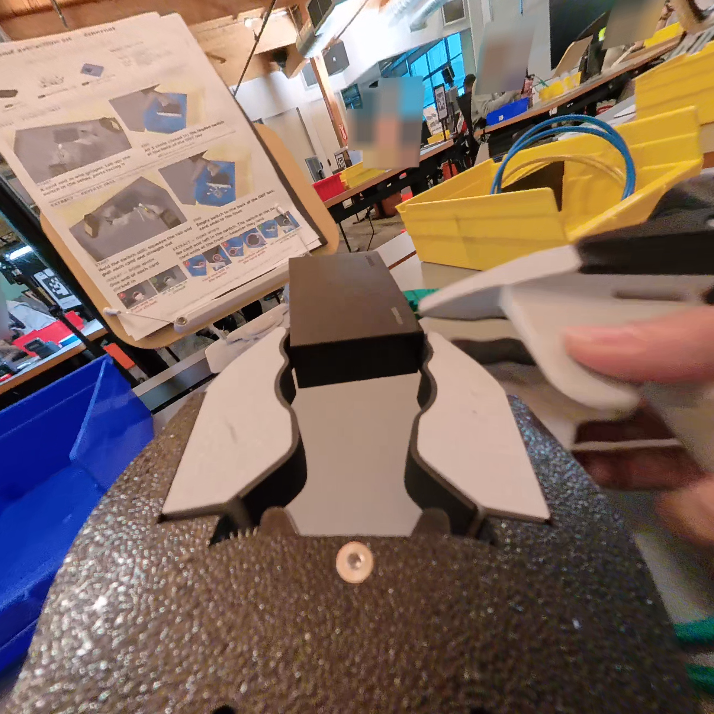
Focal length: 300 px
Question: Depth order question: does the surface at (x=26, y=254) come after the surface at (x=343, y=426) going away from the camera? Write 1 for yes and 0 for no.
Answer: 1

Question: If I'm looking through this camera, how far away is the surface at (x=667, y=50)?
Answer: 2664 mm.

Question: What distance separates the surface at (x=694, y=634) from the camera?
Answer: 110 mm.

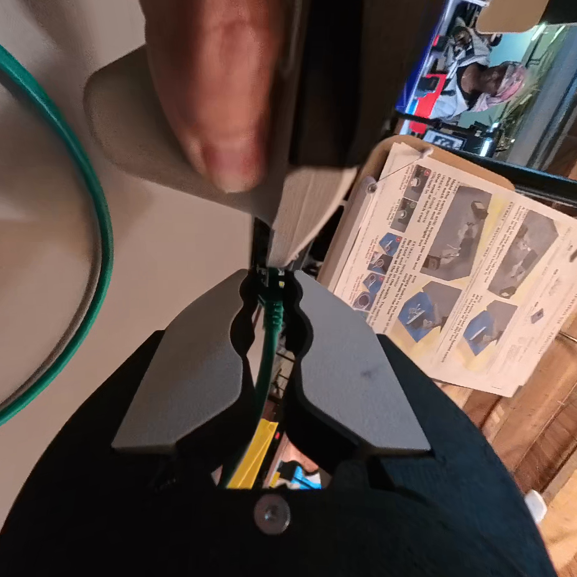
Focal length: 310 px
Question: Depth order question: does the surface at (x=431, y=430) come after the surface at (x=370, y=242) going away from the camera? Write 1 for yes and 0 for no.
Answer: 0

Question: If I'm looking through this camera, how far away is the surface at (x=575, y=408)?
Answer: 3589 mm.

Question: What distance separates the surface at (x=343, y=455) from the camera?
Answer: 66 mm.

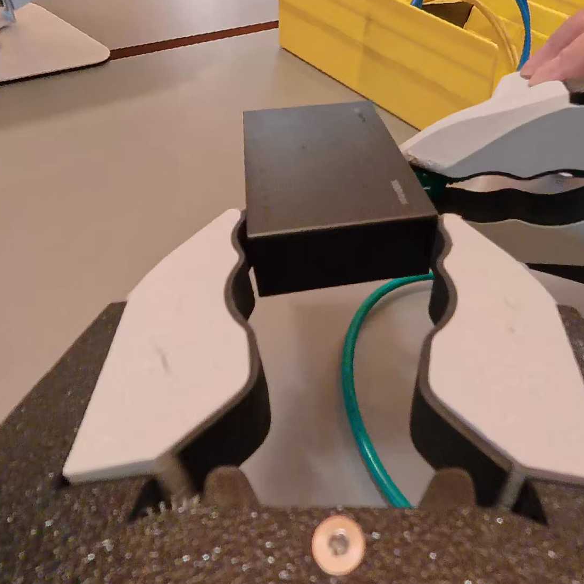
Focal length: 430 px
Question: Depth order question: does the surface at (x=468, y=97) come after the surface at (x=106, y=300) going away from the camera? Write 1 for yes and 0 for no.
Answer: 1

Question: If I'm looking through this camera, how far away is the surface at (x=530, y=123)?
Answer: 115 mm.

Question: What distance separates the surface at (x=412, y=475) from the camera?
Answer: 196 mm.

